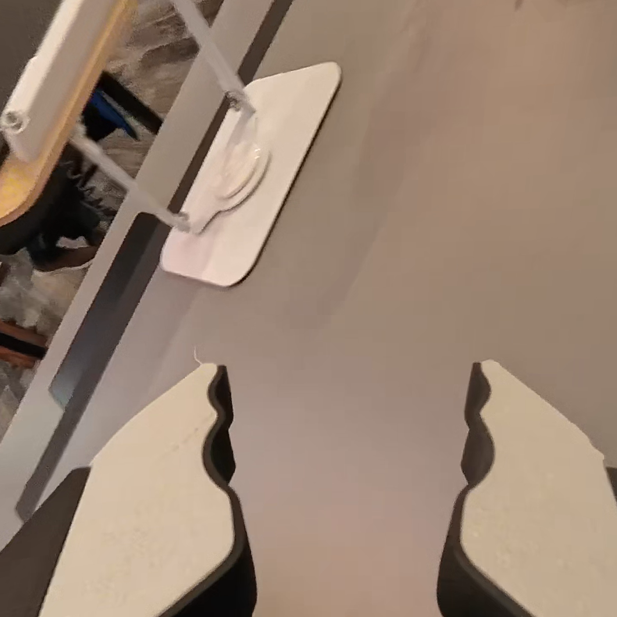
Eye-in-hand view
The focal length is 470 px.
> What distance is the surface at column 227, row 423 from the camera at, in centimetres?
12.0 cm
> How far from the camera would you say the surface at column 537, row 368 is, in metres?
0.226 m
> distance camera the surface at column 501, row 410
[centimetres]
9.8 cm
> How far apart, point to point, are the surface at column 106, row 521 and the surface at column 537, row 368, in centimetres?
21.3 cm
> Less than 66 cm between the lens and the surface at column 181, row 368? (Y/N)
Y
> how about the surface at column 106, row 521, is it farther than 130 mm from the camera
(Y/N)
N
